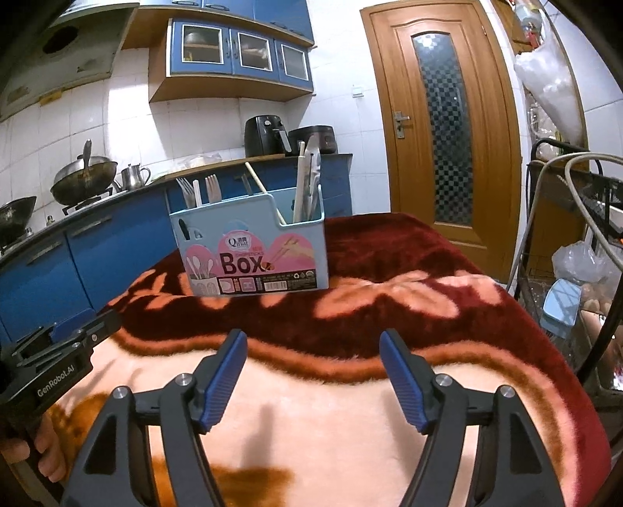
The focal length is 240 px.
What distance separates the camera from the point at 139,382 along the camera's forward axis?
15.3 centimetres

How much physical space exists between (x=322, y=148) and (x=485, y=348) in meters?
1.491

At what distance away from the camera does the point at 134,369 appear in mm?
167

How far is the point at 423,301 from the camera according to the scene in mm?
215

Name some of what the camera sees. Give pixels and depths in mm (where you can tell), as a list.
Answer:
- light blue utensil box (253, 249): 256 mm
- wire rack (540, 265)

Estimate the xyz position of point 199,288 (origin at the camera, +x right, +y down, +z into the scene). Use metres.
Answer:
(-0.147, 0.024, 0.288)

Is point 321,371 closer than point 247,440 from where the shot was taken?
No

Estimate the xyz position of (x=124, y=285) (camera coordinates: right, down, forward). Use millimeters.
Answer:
(-606, 49, 595)

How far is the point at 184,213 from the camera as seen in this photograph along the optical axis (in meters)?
0.248

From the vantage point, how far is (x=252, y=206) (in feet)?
0.784

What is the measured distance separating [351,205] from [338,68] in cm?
104.0

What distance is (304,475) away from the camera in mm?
90

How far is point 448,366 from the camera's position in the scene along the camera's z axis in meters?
0.139

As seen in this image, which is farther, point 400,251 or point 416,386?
point 400,251

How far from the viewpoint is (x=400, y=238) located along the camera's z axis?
0.370 meters

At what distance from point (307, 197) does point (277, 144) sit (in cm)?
113.5

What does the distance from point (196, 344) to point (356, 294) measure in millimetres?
168

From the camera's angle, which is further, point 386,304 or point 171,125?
point 171,125
